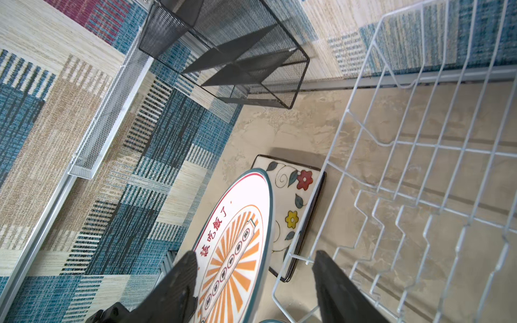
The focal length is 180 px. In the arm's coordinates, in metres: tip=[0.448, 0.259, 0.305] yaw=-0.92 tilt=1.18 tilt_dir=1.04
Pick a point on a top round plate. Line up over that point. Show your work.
Top round plate: at (232, 246)
Going straight down, the gripper lands at: (387, 277)
Error right in the image: about -0.084 m
Error up in the image: about 0.022 m
Image right, in the arm's axes = (cos(yaw), sin(yaw)) = (cos(-0.92), sin(-0.92)) = (0.606, -0.796)
Image up, in the arm's axes = (-sin(yaw), cos(yaw)) = (0.796, 0.606)
Move = error right * image right + error up * image up = -0.084 * (0.606, -0.796) + 0.022 * (0.796, 0.606) = (-0.033, 0.080) m
New position = tip + move = (0.448, 0.259) + (-0.033, 0.080) = (0.415, 0.339) m
Distance to move = sqrt((-0.033)^2 + 0.080^2) = 0.087 m
Lined up before the move (within 0.02 m)? 0.087 >= 0.02, so no
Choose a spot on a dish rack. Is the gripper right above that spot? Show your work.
Dish rack: at (402, 199)
Going straight down, the gripper lands at: (387, 277)
Error right in the image: about 0.056 m
Error up in the image: about 0.101 m
Image right, in the arm's axes = (cos(yaw), sin(yaw)) = (cos(-0.92), sin(-0.92)) = (0.606, -0.796)
Image up, in the arm's axes = (-sin(yaw), cos(yaw)) = (0.796, 0.606)
Move = error right * image right + error up * image up = 0.056 * (0.606, -0.796) + 0.101 * (0.796, 0.606) = (0.114, 0.017) m
New position = tip + move = (0.448, 0.259) + (0.114, 0.017) = (0.562, 0.276) m
Distance to move = sqrt(0.114^2 + 0.017^2) = 0.115 m
Lined up (within 0.02 m)? 0.115 >= 0.02, so no
